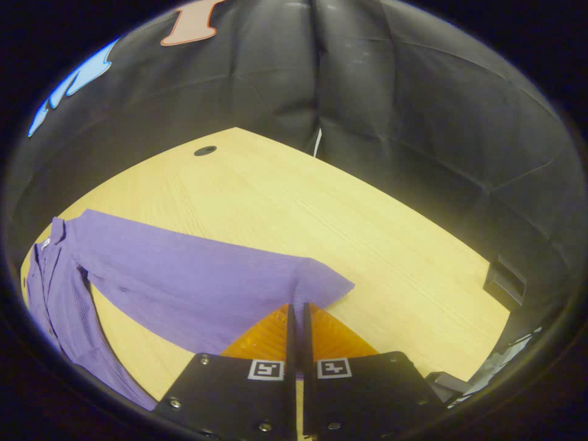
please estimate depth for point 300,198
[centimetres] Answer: 25.6 cm
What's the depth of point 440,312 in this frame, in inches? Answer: 5.2 in
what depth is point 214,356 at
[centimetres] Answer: 6.3 cm
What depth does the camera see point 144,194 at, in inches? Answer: 11.1 in
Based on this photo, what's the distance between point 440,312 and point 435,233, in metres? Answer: 0.119 m
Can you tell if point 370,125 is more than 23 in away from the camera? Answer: no
